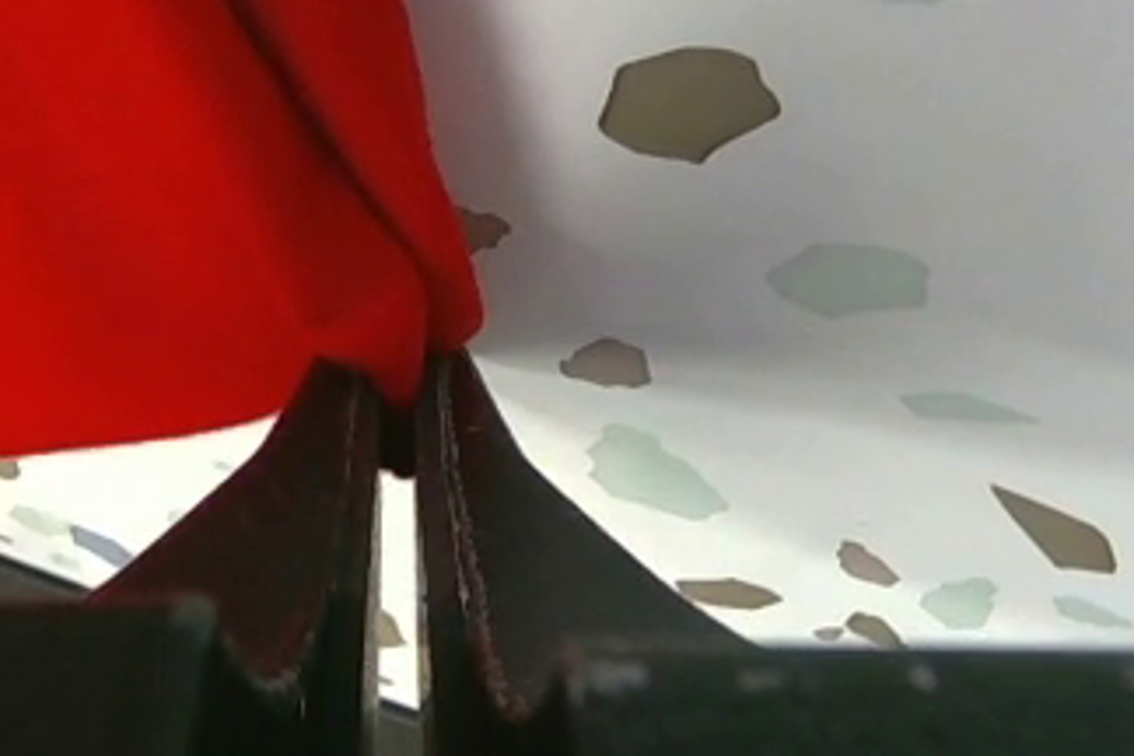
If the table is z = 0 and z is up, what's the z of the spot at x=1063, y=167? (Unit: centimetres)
~0.0cm
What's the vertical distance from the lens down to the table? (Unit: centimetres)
~8.0cm
